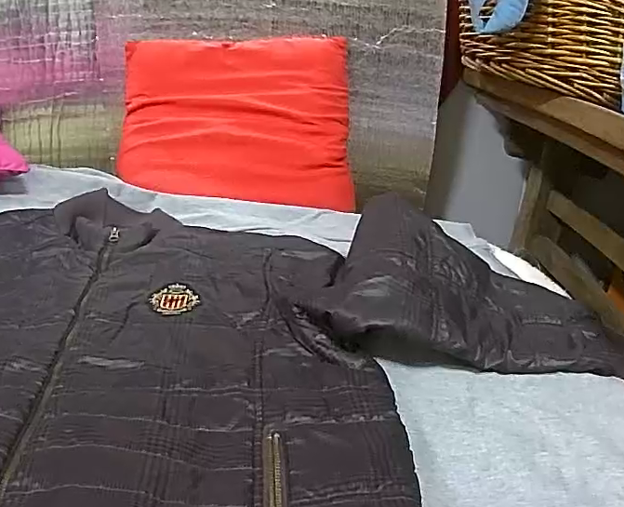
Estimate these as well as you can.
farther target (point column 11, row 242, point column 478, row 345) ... Point column 11, row 242.
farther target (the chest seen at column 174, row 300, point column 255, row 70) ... Point column 255, row 70.
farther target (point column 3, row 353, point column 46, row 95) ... Point column 46, row 95.
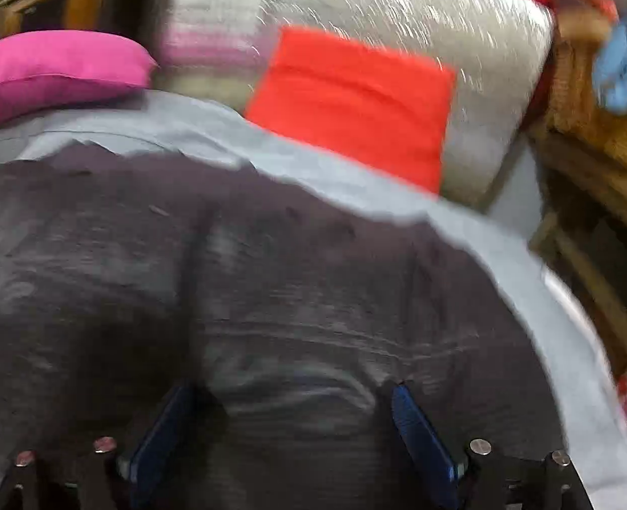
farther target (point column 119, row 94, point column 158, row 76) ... Point column 158, row 76.
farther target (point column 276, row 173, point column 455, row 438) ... Point column 276, row 173.
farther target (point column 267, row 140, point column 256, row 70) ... Point column 256, row 70.
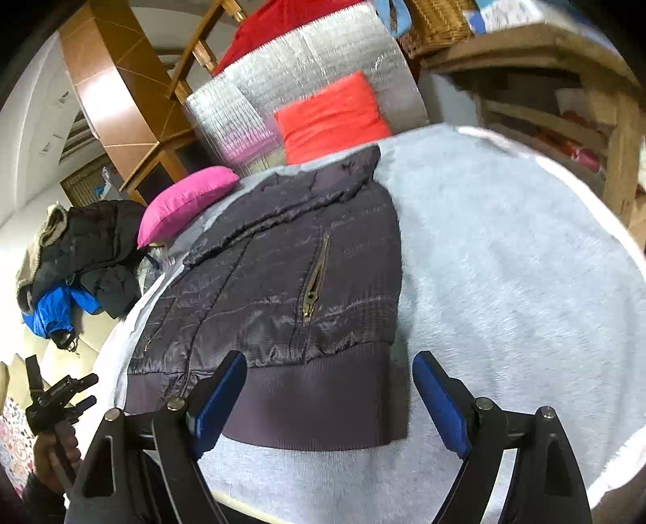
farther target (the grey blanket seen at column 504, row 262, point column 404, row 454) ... The grey blanket seen at column 504, row 262.
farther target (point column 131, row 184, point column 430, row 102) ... Point column 131, row 184.
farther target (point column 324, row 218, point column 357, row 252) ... Point column 324, row 218.
